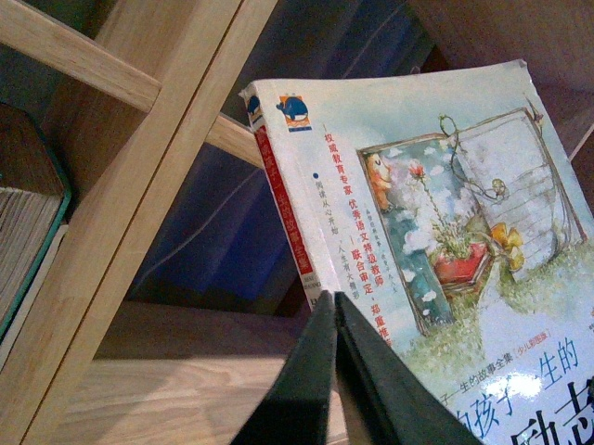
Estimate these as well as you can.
### Side of the paperback located at (430, 198) with respect to the end effector: left or right?
right

### by how far is the paperback located at (430, 198) above or below the gripper axis in the wrist cam image
up by 8 millimeters

### how far forward must the claw go to be level with the paperback located at (430, 198)
51 millimeters

